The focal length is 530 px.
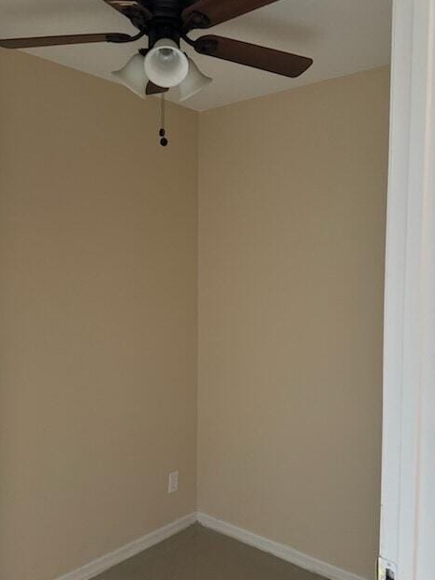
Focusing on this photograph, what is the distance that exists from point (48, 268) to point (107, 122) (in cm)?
80

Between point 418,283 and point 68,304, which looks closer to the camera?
point 418,283

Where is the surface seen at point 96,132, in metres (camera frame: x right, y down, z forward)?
(-0.59, -0.77, 2.60)

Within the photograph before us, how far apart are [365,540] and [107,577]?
130 cm

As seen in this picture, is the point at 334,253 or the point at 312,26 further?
the point at 334,253

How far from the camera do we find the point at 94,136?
8.52 feet

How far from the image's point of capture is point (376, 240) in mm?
2480

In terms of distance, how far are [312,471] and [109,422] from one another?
1.09 meters

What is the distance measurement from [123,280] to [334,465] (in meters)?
1.44

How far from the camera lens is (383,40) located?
2.16m

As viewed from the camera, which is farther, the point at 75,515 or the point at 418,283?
the point at 75,515

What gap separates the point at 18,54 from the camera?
2.29 metres

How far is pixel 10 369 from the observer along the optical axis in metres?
2.30

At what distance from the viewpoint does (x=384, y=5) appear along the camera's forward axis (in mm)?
1849

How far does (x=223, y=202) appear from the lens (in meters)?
3.04

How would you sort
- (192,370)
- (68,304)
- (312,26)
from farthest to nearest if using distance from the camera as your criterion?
(192,370) → (68,304) → (312,26)

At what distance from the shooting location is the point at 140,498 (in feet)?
9.53

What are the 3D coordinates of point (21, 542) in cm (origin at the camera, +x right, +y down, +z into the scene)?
(-88, 114, 237)

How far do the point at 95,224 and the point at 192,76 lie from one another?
1077mm

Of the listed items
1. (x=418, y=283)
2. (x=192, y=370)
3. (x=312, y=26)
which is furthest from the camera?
(x=192, y=370)

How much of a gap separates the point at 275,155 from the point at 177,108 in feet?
2.13

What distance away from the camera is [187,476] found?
3.19 meters

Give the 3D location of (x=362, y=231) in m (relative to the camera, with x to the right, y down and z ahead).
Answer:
(0.69, -0.28, 2.53)
